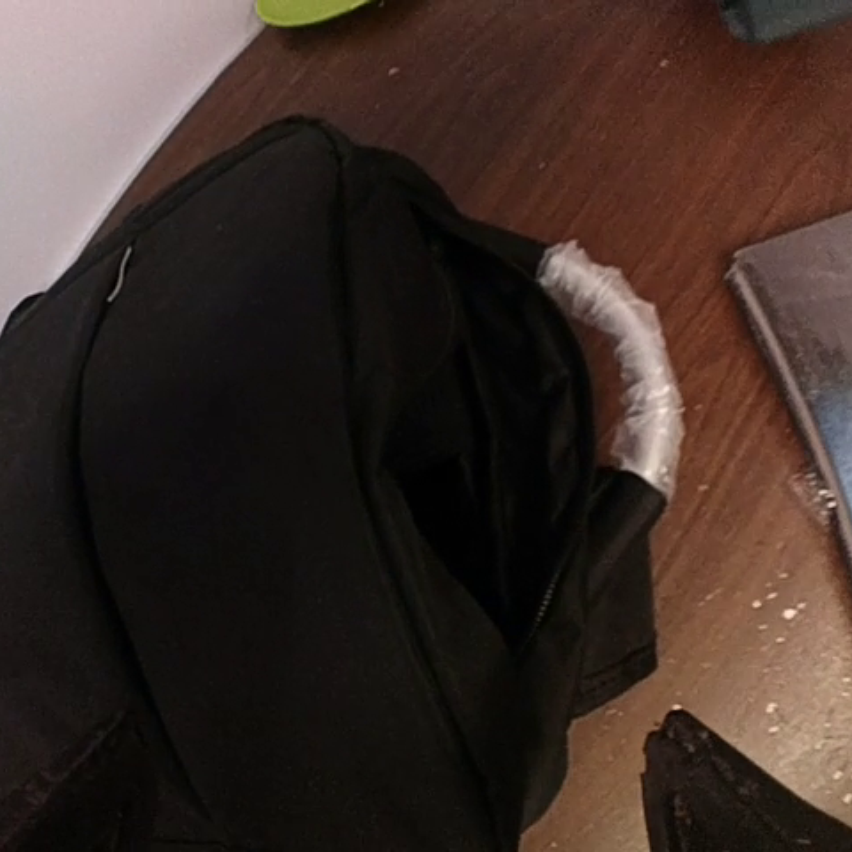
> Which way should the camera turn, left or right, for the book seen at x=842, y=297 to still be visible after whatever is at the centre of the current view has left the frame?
Right.
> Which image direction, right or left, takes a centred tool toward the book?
Right.
